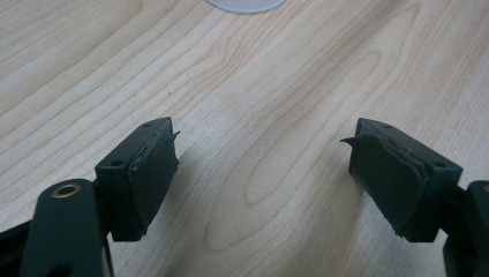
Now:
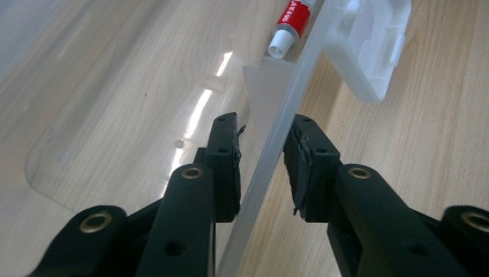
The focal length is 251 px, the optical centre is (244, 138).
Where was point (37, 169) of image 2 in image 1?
out of view
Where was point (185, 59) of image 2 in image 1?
out of view
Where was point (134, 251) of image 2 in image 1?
on the gripper
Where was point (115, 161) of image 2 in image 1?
out of view
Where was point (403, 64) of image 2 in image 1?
out of view
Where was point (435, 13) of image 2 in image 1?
out of view
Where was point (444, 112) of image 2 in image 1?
out of view
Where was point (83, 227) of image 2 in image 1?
on the gripper
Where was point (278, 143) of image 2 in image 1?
moved
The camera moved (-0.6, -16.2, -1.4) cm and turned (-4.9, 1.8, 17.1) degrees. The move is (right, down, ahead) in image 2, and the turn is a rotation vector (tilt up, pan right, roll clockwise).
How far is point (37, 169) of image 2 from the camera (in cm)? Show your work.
Match in image 1: out of view, so can't triangulate
Estimated depth: about 18.4 cm
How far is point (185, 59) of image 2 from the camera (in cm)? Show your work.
Match in image 1: out of view, so can't triangulate
Estimated depth: about 20.6 cm
